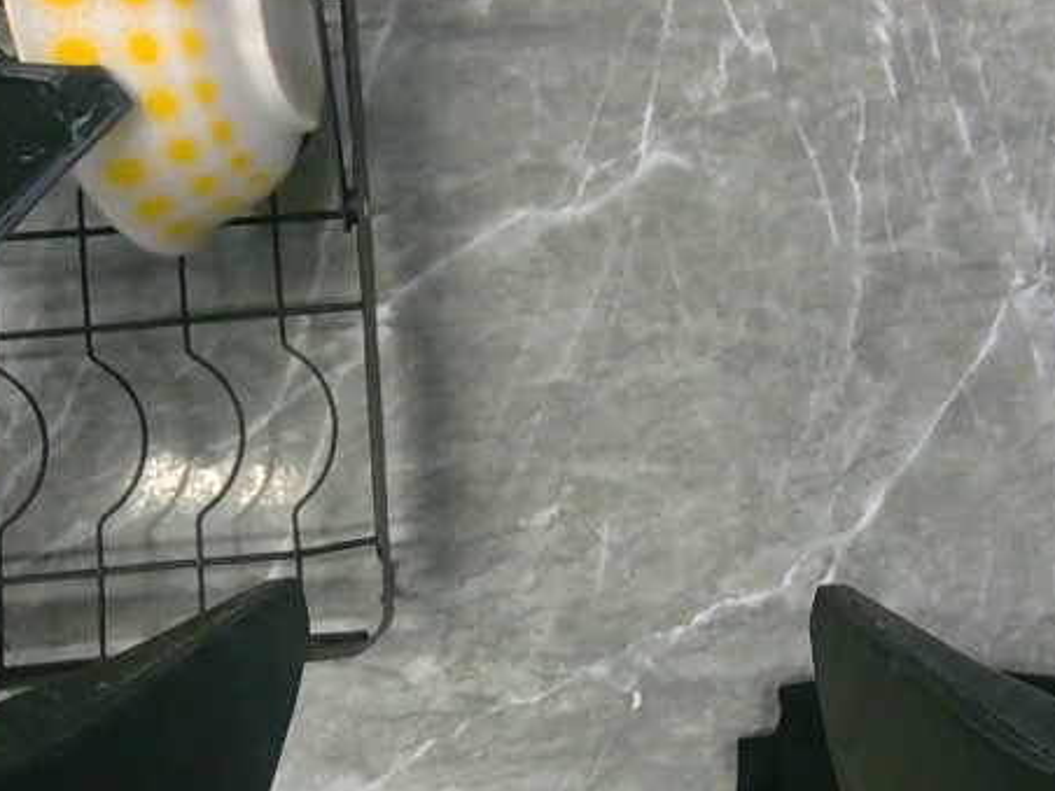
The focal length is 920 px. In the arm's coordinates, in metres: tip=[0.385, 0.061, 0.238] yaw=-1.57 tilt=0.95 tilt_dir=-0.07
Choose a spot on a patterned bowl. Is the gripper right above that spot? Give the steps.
Patterned bowl: at (201, 26)
Going straight down, the gripper lands at: (523, 577)
Gap right in the image: about -0.095 m
Gap up in the image: about 0.158 m
Image right, in the arm's axes = (cos(yaw), sin(yaw)) = (cos(-1.57), sin(-1.57)) = (0.001, -1.000)
Image up, in the arm's axes = (-sin(yaw), cos(yaw)) = (1.000, 0.001)
Move = gap right * image right + gap up * image up = -0.095 * (0.001, -1.000) + 0.158 * (1.000, 0.001) = (0.158, 0.095) m
Target = tip + move = (0.385, 0.061) + (0.158, 0.095) = (0.543, 0.156) m
Distance to move = sqrt(0.158^2 + 0.095^2) = 0.184 m
Lined up (within 0.02 m)? 0.184 >= 0.02, so no
